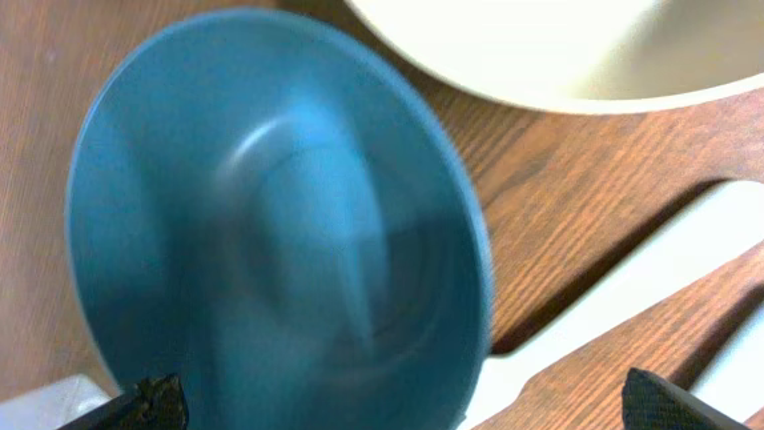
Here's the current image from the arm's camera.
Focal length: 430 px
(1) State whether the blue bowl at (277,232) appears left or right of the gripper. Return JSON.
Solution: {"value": "left"}
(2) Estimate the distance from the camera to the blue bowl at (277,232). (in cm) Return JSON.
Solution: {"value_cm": 21.1}
